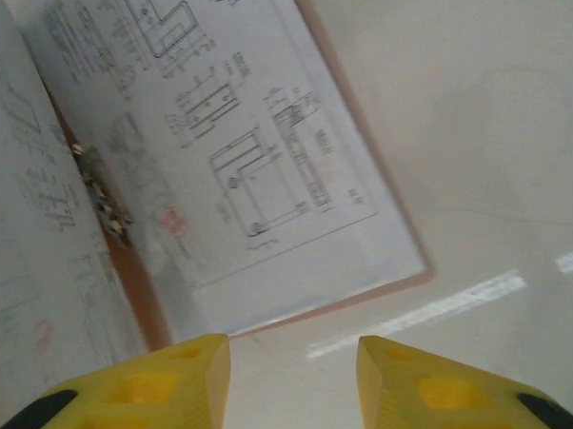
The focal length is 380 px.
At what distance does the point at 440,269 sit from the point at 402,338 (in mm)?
54

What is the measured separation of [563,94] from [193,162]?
0.22 m

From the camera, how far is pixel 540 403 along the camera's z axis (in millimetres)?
60

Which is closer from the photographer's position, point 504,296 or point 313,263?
point 504,296

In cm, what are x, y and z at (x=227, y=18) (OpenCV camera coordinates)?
(-3.7, -12.4, 23.6)

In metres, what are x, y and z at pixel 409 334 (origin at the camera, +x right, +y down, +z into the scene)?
(0.080, 0.078, 0.240)

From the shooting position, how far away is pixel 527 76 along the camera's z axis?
0.18 meters

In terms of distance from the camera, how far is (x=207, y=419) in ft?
0.24

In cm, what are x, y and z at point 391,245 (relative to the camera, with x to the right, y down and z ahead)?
(6.5, 1.9, 23.0)

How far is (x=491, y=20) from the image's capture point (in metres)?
0.18

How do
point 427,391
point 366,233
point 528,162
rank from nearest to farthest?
point 427,391 < point 528,162 < point 366,233

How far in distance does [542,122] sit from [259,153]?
0.524 feet

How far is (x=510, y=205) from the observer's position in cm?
19.9

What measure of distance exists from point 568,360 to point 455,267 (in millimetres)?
79

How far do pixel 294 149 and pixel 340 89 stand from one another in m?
0.05

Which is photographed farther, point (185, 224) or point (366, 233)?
point (185, 224)

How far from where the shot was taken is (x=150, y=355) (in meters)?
0.08

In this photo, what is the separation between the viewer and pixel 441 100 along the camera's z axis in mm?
200

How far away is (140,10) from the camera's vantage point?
0.26 metres

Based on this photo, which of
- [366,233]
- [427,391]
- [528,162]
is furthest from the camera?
[366,233]

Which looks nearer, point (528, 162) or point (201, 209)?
point (528, 162)

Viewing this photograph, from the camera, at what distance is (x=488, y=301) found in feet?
0.71
